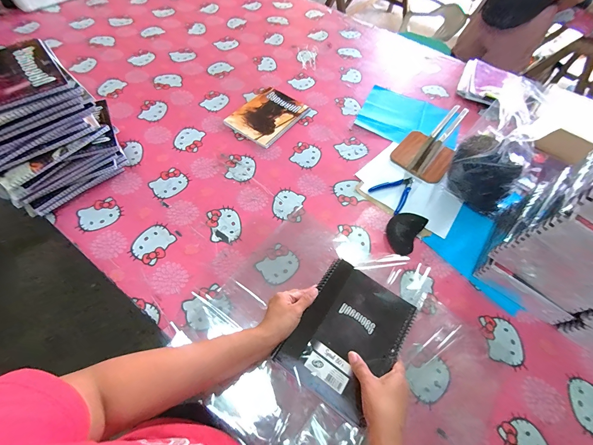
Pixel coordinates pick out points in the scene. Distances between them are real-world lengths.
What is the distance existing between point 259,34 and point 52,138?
764 millimetres

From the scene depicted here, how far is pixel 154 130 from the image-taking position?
716 mm

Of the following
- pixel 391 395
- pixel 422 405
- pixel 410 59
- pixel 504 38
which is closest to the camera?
pixel 391 395

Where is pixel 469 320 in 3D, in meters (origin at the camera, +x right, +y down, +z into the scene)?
(0.325, 0.185, 0.512)

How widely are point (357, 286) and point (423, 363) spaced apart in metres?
0.18

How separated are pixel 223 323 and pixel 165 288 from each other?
129 mm

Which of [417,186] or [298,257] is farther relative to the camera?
[417,186]

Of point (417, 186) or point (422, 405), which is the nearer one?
point (422, 405)

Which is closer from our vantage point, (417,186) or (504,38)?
(417,186)

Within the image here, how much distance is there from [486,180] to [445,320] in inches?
12.28

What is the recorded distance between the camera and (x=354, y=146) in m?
0.72

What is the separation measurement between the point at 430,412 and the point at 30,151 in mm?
811

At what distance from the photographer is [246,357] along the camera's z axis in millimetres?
380

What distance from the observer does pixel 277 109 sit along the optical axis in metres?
0.77

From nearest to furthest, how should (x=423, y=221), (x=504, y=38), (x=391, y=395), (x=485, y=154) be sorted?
1. (x=391, y=395)
2. (x=485, y=154)
3. (x=423, y=221)
4. (x=504, y=38)

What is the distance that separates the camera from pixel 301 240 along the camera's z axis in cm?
57.2

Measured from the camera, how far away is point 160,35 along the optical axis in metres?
0.95

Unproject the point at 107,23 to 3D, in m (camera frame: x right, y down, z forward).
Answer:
(-0.663, -0.696, 0.957)

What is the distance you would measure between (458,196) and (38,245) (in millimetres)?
1760

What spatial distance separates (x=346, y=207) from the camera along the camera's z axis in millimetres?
626

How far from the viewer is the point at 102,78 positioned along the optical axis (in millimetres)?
799

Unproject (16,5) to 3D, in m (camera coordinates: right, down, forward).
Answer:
(-0.987, -0.764, 0.963)

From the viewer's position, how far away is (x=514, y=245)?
0.46 metres
